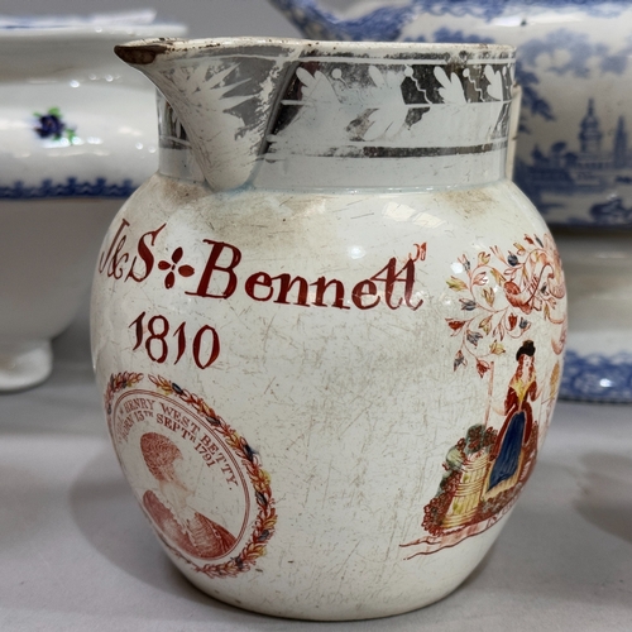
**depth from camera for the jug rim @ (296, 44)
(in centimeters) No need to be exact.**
43

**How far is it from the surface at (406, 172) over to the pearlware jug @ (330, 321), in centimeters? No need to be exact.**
5

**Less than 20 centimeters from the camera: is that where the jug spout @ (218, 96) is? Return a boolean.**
False

